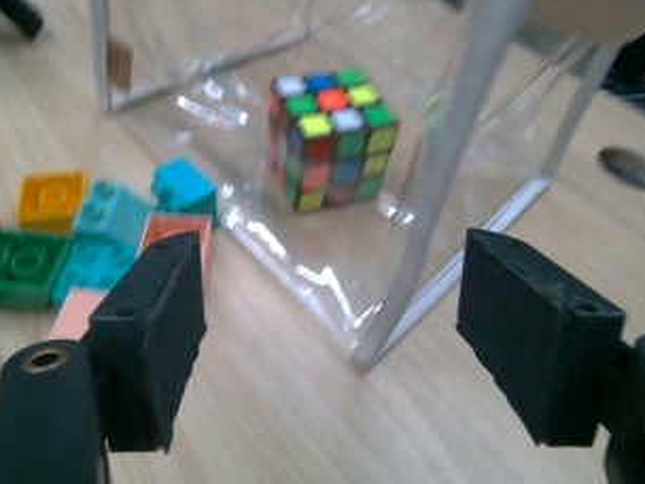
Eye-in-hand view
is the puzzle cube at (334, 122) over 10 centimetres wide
no
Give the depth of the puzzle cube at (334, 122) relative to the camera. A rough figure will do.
24 centimetres
